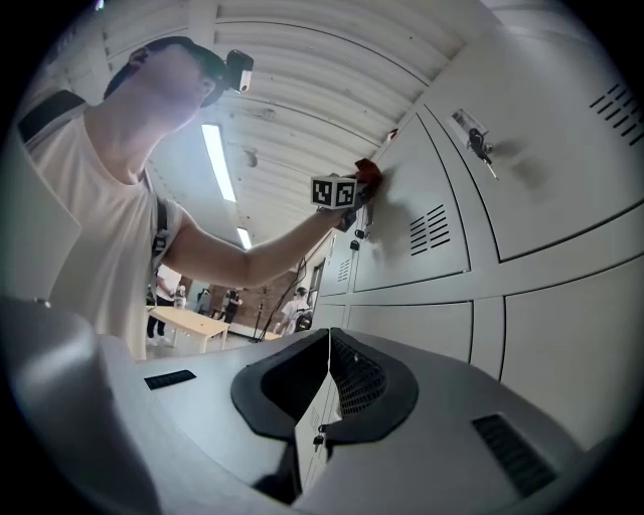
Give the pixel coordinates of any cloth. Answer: (367, 174)
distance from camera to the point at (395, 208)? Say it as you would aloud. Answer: Twenty-eight centimetres
